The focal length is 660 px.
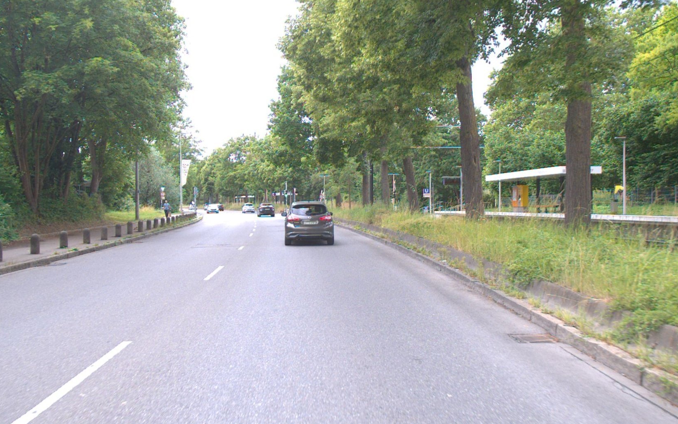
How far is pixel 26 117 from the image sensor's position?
96.3 feet

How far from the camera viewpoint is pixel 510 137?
63.3m

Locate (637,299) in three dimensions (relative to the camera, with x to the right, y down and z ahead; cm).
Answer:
(322, 89, 725)

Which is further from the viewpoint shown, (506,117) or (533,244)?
(506,117)

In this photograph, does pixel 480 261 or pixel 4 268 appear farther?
pixel 4 268

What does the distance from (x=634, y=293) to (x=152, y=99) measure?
27.4 metres

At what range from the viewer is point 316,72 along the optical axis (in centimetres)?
2069

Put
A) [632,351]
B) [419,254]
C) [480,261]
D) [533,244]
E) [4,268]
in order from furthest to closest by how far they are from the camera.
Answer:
[419,254] > [4,268] > [480,261] > [533,244] > [632,351]

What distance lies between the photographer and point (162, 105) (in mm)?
35742

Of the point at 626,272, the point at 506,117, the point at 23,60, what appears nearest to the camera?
the point at 626,272

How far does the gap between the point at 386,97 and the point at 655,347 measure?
12604 millimetres

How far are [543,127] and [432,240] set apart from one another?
49571mm

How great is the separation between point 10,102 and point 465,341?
92.7 feet

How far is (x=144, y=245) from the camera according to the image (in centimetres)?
2620

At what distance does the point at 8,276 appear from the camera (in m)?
15.3

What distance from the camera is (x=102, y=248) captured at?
23.5 metres

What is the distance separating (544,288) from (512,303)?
51 cm

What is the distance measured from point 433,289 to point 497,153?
173 feet

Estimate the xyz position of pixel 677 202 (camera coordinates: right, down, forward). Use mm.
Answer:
(19815, -558, 39286)

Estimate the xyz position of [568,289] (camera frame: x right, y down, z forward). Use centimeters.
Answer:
(311, 100, 906)

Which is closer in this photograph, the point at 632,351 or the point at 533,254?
the point at 632,351

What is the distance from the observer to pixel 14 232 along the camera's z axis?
24887 mm

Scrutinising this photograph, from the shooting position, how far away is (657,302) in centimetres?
702
